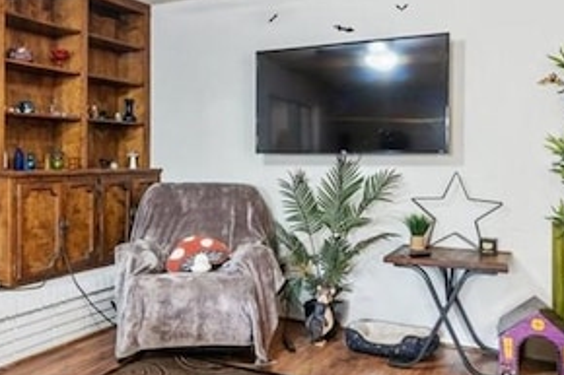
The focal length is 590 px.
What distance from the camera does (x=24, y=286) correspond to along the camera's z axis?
352cm

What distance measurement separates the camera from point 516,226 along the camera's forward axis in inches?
151

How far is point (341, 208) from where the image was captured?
4.05 meters

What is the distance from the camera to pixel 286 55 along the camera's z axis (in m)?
4.11

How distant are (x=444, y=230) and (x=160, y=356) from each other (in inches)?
77.1

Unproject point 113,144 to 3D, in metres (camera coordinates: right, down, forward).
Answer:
(-1.42, -0.36, 4.77)

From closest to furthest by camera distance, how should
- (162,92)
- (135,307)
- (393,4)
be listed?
(135,307), (393,4), (162,92)

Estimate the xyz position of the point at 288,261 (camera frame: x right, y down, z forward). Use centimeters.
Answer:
(2, 52, 430)

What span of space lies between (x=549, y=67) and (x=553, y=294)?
4.37 ft

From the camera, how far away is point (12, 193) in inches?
135

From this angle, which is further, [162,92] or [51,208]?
[162,92]

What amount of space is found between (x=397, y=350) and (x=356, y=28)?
2107 mm

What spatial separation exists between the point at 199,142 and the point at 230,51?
761mm

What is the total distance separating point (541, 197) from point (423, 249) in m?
0.76

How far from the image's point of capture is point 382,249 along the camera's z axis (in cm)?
415

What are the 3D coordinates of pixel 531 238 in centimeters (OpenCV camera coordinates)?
(144, 29, 381)

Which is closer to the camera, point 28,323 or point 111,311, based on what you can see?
point 28,323

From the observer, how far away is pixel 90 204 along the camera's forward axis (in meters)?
4.10

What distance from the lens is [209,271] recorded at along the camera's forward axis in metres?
3.66

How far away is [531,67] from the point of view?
3.76 metres

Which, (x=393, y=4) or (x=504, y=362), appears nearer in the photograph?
(x=504, y=362)

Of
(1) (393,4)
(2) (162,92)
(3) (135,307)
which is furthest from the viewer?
(2) (162,92)

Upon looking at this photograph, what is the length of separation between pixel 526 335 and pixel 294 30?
242 cm
